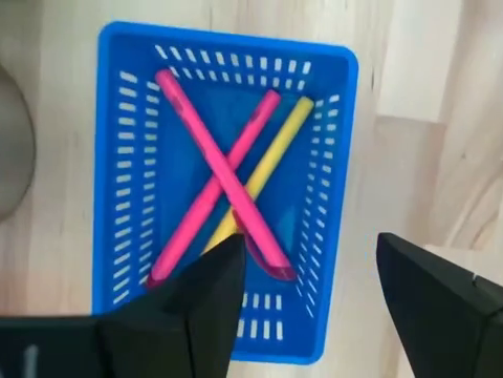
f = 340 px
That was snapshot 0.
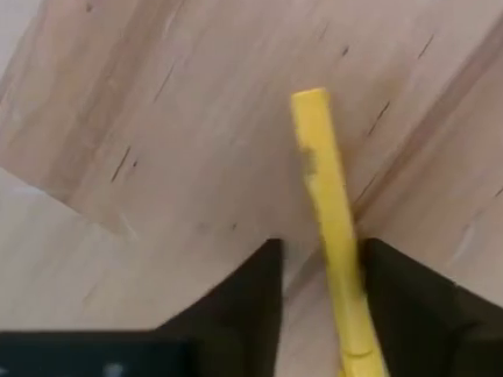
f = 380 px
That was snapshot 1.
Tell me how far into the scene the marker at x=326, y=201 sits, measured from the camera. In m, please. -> It's about 0.091 m away.
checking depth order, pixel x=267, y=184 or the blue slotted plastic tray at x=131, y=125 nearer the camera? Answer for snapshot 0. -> The blue slotted plastic tray at x=131, y=125 is closer.
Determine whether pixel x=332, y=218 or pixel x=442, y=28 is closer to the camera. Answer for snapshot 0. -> Going with pixel x=332, y=218.
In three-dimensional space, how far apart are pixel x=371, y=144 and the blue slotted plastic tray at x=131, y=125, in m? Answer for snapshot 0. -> Roughly 0.138 m.
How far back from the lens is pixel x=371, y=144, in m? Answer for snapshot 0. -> Close to 0.206 m.
